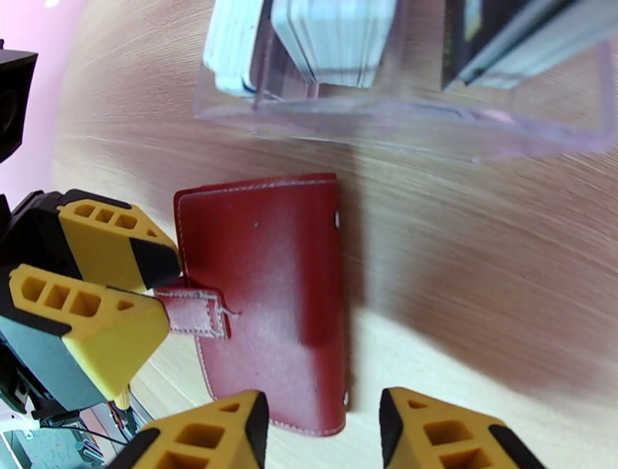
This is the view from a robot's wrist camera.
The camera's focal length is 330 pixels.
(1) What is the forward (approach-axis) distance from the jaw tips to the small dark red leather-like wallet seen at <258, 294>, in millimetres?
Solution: 38
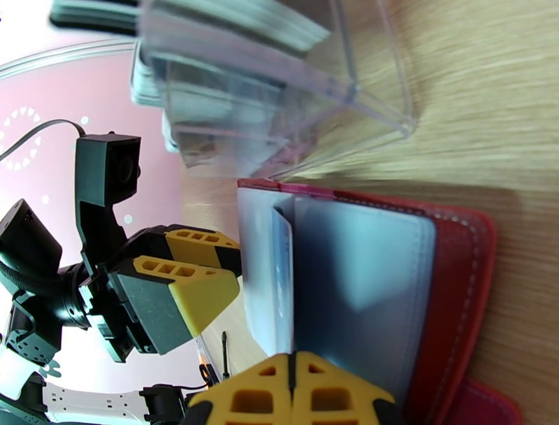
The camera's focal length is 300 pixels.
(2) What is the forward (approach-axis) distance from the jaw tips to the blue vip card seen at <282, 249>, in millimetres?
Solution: 45
